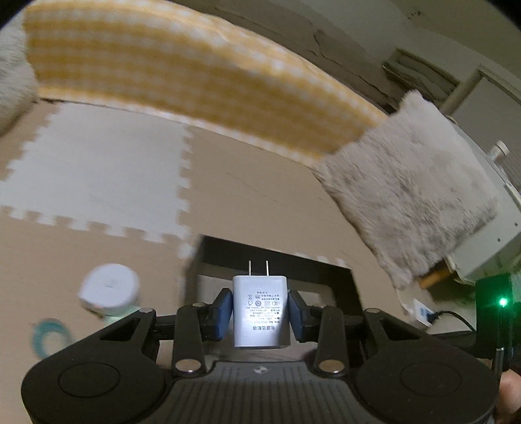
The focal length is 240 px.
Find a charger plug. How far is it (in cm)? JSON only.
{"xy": [260, 315], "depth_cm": 13.4}
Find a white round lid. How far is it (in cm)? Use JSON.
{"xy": [109, 287], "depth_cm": 18.7}
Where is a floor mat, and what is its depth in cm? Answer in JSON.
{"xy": [98, 170], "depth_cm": 27.8}
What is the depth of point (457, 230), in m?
0.395
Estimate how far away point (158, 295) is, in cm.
23.1
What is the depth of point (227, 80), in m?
0.371
